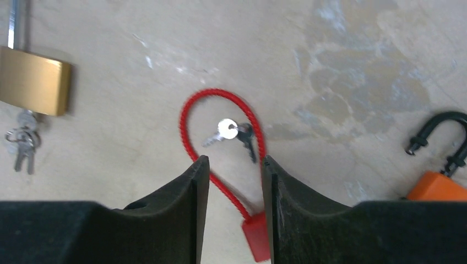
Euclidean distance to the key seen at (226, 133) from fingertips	4.1 centimetres
